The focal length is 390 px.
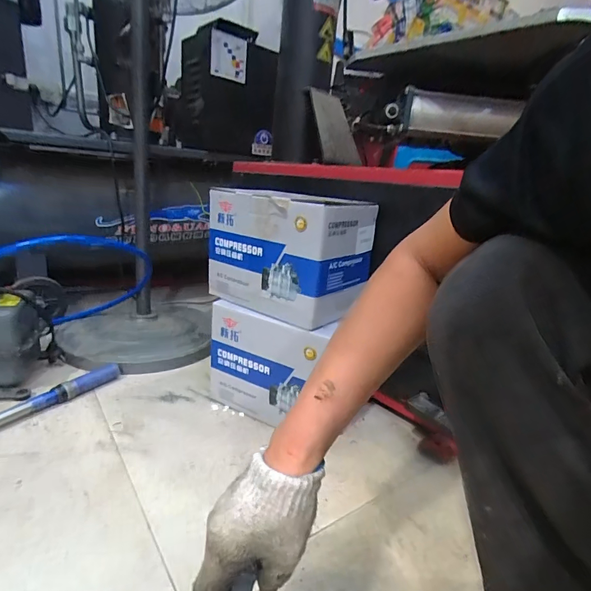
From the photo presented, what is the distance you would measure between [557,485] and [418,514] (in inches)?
15.43

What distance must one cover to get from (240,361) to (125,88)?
788 millimetres

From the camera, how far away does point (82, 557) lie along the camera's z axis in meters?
0.48

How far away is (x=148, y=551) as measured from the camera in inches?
19.50

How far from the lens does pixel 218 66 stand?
116.4cm

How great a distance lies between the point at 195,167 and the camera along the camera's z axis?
119.2 centimetres

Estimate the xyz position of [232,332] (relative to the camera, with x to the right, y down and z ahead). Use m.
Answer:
(-0.124, 0.072, 0.761)

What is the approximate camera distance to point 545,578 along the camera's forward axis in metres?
0.30

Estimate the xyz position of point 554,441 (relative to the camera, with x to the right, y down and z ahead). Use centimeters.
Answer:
(17.0, 9.6, 25.4)

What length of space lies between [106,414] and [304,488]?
583 mm

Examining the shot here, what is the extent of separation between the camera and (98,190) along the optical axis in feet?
3.50

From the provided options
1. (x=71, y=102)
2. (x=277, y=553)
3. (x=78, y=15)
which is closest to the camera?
(x=277, y=553)

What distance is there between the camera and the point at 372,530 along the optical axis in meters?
0.56

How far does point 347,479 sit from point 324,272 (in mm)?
348

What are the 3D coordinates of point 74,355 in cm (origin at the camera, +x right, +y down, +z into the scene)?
(-52.2, 14.2, 91.3)

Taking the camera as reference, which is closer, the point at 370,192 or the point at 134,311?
the point at 370,192

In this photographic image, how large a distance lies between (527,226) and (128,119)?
108.1 cm

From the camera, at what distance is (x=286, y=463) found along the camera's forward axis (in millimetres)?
319

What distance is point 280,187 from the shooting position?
0.90 meters

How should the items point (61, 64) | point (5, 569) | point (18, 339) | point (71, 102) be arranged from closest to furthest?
point (5, 569)
point (18, 339)
point (61, 64)
point (71, 102)

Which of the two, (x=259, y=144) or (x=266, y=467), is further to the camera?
(x=259, y=144)

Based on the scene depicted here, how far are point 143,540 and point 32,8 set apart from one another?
1.33 m
